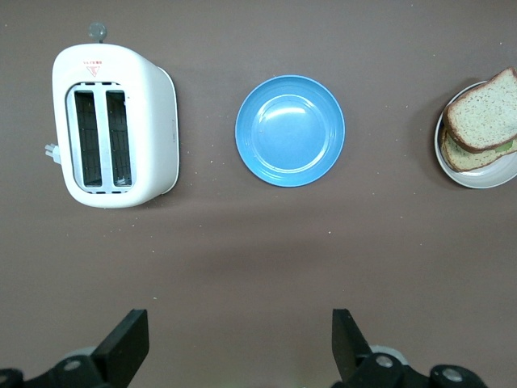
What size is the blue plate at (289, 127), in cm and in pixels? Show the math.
Actual size ≈ 19.6 cm
Opposite edges: (290, 75), (290, 186)
Apparent size = 186 − 75 = 111 px
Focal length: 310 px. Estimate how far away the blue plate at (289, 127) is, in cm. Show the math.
Distance = focal length × actual size / apparent size = 310 × 19.6 / 111 = 54.7 cm
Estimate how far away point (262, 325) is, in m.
0.656
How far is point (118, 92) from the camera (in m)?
0.421
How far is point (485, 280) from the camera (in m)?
0.654
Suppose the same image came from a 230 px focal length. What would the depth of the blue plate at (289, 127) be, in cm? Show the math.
Distance = focal length × actual size / apparent size = 230 × 19.6 / 111 = 40.6 cm
